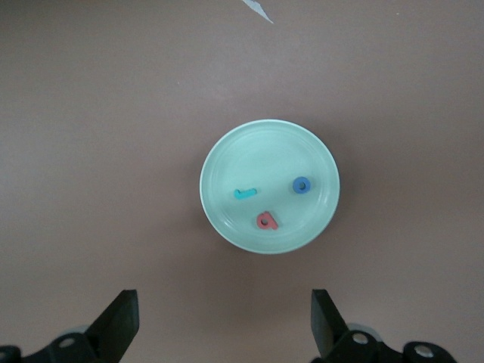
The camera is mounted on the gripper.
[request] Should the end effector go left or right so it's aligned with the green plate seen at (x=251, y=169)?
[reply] right
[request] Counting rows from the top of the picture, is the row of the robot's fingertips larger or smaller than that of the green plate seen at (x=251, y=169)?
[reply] larger
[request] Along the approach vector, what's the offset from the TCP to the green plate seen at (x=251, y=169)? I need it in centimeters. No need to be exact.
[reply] about 27 cm
